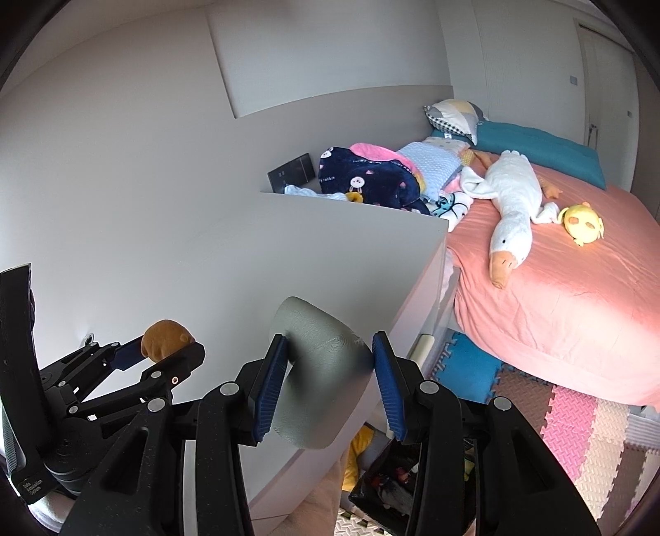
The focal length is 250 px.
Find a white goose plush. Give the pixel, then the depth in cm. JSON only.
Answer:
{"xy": [512, 206], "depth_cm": 69.5}

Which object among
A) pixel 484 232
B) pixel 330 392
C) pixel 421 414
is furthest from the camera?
pixel 484 232

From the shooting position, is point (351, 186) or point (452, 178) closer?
point (351, 186)

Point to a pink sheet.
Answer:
[578, 297]

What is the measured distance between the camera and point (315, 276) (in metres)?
0.339

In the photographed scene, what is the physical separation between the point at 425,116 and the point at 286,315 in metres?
1.844

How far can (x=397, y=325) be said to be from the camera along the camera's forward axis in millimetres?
284

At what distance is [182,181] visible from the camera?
1.522ft

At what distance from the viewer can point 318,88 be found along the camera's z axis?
668 mm

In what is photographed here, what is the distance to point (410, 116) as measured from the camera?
1.233 m

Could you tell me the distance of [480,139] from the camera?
1.319m

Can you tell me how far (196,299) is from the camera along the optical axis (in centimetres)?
35.7

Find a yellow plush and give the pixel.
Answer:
(582,223)

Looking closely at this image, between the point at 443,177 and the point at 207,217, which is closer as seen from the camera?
the point at 207,217

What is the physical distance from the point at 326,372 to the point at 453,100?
2126 millimetres

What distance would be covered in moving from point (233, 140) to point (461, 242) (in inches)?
28.69

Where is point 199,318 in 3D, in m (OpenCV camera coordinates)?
(-0.187, 0.059, 0.323)

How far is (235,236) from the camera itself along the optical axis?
0.481 metres

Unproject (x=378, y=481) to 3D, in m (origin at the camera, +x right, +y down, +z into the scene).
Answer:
(0.152, 0.654, 0.605)

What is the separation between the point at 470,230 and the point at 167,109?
938mm
